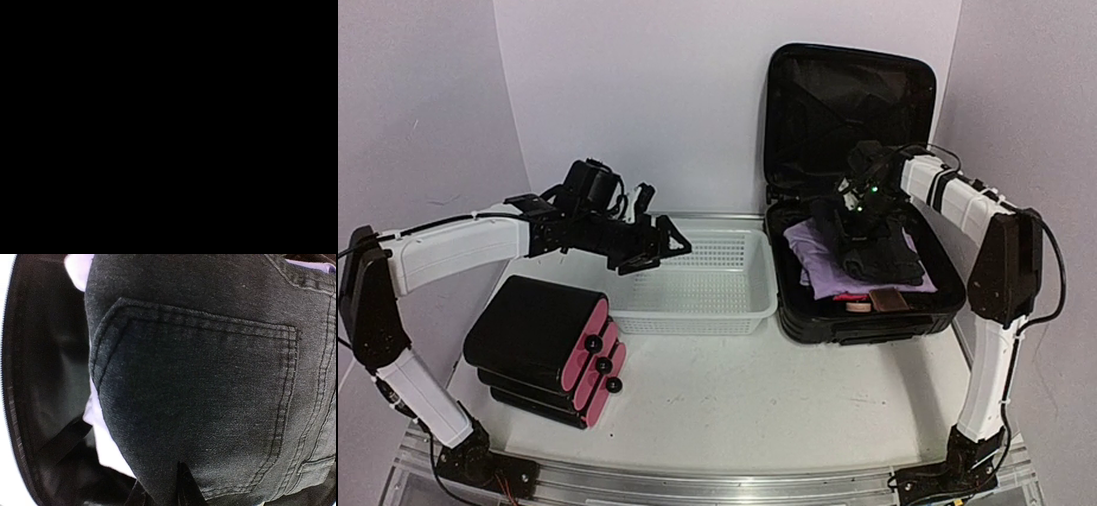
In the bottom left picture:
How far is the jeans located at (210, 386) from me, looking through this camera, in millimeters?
It's about 99 millimeters away.
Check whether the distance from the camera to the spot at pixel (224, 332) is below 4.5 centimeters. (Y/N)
N
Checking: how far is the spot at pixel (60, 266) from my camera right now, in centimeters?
It's roughly 10.5 centimeters from the lens.
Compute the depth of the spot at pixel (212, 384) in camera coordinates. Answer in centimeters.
I'd say 9.9 centimeters.
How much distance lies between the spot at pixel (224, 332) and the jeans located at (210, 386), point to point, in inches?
roughly 1.2 inches
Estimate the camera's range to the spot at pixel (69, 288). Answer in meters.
About 0.119 meters.
